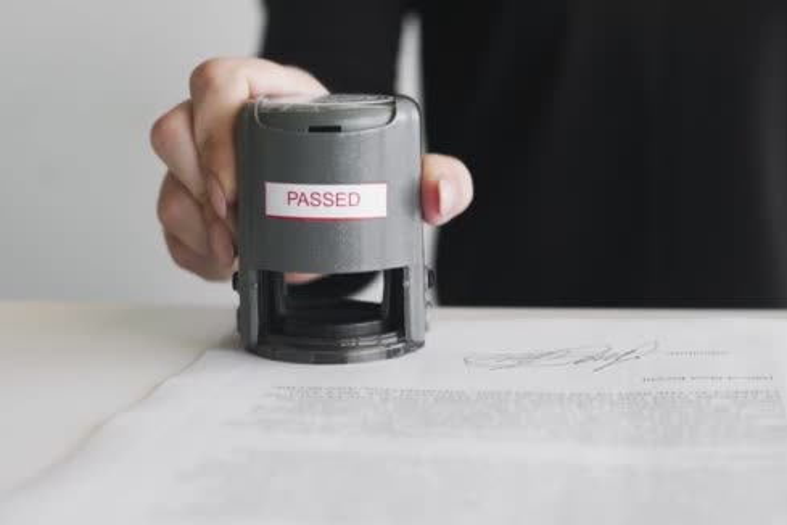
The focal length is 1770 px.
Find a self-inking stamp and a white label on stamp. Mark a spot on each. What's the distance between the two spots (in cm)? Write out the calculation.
Self-inking stamp: pixel (329, 227), depth ≈ 53.3 cm
White label on stamp: pixel (325, 202), depth ≈ 53.2 cm
Offset across the image ≈ 0.8 cm
Depth offset = 53.3 - 53.2 = 0.1 cm
Total distance = sqrt(offset across the image^2 + depth offset^2) = sqrt(0.8^2 + 0.1^2) = 0.8 cm
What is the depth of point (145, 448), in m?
0.466
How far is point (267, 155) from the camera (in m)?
0.535
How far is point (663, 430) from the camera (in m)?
0.475
